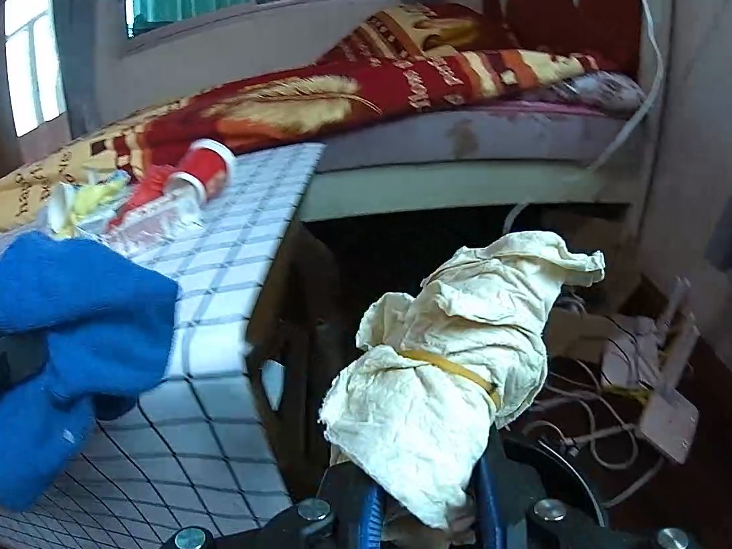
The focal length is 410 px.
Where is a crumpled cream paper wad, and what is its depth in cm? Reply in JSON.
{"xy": [464, 359], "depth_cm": 11.1}
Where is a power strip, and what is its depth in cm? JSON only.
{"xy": [658, 400], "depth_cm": 65.6}
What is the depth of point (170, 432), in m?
0.237
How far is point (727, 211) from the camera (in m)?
0.458
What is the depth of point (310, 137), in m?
0.648
